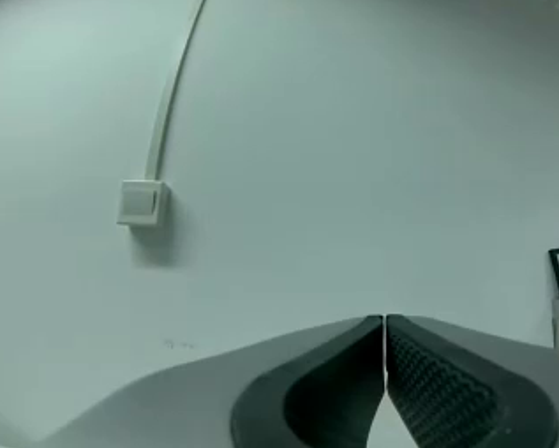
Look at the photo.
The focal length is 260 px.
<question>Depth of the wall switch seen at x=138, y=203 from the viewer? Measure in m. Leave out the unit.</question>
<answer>0.544</answer>
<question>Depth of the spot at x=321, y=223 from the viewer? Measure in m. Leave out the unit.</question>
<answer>0.565</answer>
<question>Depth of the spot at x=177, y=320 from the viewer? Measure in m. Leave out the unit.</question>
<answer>0.551</answer>
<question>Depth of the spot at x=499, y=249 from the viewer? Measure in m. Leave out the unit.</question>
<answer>0.532</answer>
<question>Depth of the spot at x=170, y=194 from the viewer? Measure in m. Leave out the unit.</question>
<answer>0.587</answer>
